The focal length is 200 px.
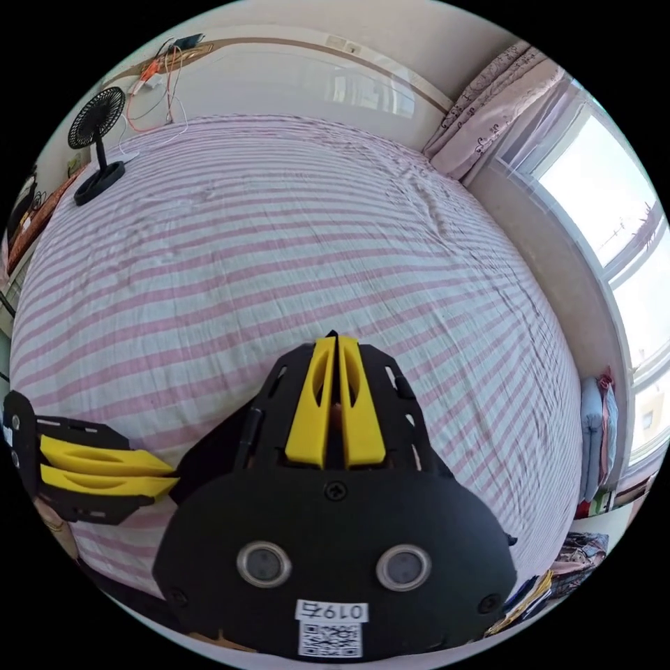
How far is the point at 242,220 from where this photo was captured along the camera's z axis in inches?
8.10

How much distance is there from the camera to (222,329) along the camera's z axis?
6.11 inches

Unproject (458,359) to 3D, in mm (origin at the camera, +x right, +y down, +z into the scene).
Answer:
(162, 24, 233)

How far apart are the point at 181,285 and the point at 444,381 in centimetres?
30.7

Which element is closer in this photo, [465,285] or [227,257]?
[227,257]

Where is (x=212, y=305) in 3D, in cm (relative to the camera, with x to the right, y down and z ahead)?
(-11.7, -3.3, 15.9)

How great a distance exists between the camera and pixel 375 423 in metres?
0.068

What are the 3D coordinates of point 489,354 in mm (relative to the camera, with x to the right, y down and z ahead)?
(246, 22, 263)

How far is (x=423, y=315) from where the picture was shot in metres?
0.241

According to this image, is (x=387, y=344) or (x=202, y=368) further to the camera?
(x=387, y=344)

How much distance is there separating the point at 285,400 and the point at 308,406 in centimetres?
1.0

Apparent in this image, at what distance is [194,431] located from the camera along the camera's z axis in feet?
0.386

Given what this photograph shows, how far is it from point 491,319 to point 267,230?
1.320ft

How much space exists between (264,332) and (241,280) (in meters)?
0.062

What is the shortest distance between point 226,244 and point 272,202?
10.8 centimetres

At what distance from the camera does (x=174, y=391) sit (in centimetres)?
12.2

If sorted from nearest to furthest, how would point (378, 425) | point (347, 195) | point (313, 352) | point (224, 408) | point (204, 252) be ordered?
point (378, 425), point (313, 352), point (224, 408), point (204, 252), point (347, 195)

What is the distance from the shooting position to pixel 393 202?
1.182 ft

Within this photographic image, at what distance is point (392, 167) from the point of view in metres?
0.487

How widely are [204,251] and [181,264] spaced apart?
0.098 feet

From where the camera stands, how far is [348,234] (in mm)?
255

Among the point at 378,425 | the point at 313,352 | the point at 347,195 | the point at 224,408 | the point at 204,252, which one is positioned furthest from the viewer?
the point at 347,195
